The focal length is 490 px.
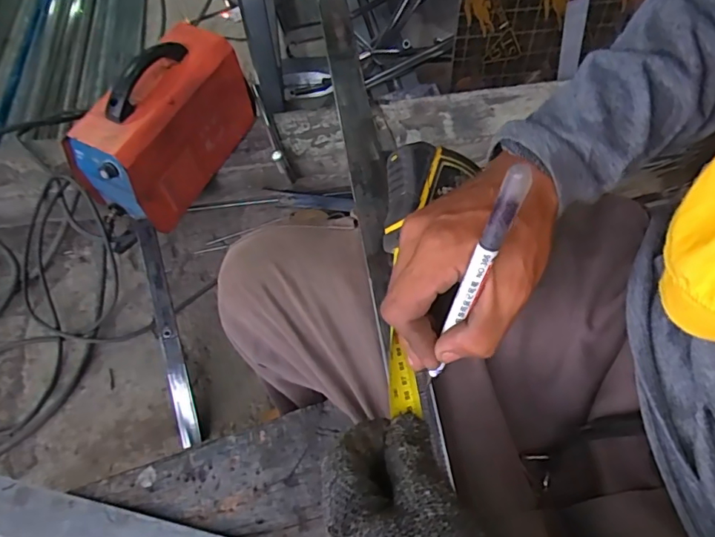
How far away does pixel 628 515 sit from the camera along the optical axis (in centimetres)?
29.7

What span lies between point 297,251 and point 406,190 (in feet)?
0.359

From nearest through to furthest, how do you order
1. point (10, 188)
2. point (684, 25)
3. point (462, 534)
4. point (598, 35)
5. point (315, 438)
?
point (462, 534) → point (684, 25) → point (315, 438) → point (10, 188) → point (598, 35)

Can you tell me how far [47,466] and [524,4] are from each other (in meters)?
1.276

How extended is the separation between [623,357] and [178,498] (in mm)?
374

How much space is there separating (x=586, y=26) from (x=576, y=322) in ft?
3.317

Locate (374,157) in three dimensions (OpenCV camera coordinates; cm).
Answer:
(1.5, -9.3, 41.1)

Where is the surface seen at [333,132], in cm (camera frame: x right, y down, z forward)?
(-5.1, -28.8, 103.7)

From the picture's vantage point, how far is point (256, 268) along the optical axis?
40.5 centimetres

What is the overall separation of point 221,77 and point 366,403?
2.370 feet

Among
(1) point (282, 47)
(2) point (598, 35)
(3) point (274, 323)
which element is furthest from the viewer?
(1) point (282, 47)

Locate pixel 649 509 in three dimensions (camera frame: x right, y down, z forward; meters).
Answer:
(0.176, 0.145, 0.295)

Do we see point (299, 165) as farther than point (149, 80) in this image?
Yes

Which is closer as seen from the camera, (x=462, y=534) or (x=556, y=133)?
(x=462, y=534)

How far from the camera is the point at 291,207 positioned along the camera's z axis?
105.6 centimetres

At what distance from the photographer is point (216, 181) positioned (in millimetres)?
1029

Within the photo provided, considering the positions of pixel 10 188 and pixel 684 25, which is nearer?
pixel 684 25

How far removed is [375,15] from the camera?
1.501m

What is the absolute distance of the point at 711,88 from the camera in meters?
0.282

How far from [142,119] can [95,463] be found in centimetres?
56.9

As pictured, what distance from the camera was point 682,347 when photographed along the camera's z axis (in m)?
0.305

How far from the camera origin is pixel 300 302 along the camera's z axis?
1.285 feet

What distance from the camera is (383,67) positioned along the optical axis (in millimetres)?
1367
